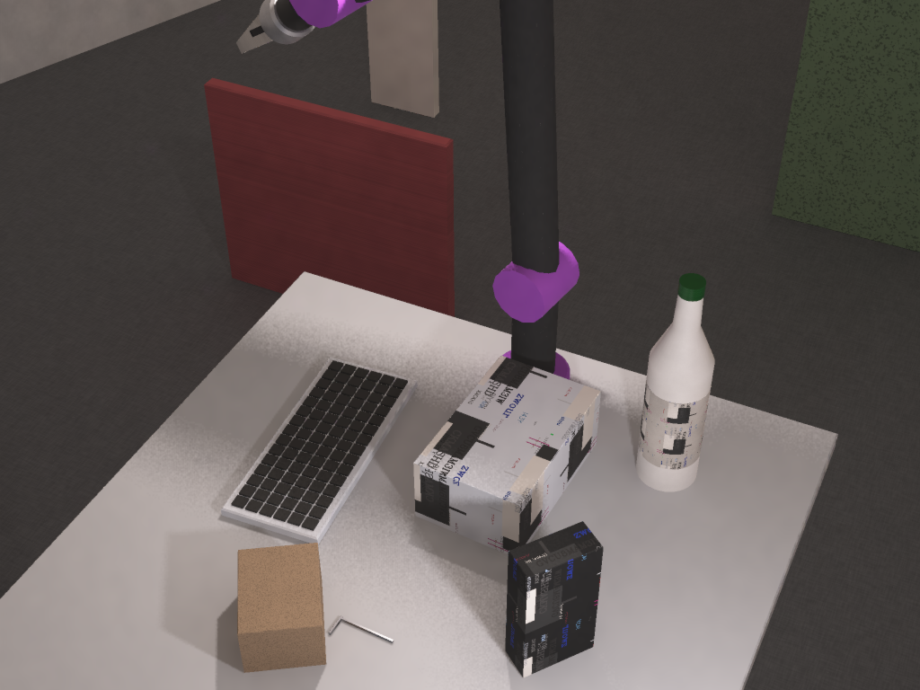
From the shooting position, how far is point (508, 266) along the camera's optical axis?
165.0cm

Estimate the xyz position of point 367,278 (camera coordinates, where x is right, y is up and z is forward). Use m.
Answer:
(-0.223, 0.161, 3.207)

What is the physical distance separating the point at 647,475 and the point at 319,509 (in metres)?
0.405

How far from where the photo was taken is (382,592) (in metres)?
1.537

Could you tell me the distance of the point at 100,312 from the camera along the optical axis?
332.9cm

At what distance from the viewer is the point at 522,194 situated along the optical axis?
5.153 ft

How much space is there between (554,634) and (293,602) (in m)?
0.283

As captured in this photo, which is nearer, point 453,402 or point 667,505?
point 667,505

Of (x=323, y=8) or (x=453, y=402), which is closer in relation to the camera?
(x=323, y=8)

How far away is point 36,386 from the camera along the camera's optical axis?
3.122 meters

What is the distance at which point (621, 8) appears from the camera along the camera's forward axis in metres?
4.556

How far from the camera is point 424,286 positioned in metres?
3.137

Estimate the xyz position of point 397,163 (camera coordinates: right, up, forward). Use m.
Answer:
(-0.138, 0.401, 2.944)

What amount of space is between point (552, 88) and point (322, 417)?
531mm

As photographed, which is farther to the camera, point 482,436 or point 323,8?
point 482,436

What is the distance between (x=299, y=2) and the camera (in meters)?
1.506

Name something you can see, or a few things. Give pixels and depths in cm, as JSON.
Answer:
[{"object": "bottle", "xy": [676, 395], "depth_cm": 154.9}]

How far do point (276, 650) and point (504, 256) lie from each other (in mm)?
2160
